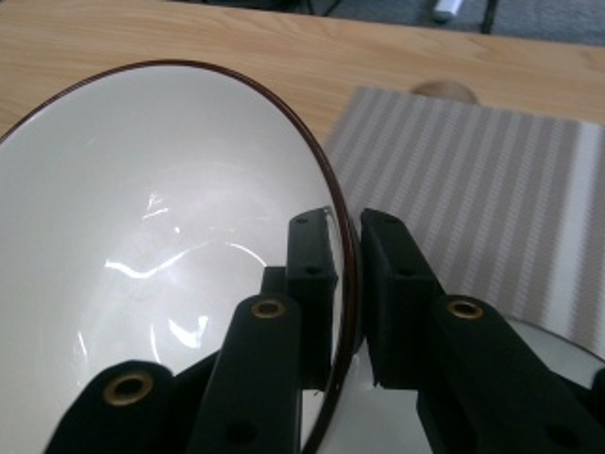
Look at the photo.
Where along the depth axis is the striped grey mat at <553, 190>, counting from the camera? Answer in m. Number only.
0.236
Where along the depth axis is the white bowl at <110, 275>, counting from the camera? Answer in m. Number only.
0.186
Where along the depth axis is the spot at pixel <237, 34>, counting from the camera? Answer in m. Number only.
0.378
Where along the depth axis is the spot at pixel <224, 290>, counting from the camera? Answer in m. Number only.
0.175
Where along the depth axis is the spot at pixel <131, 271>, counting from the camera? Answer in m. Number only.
0.187
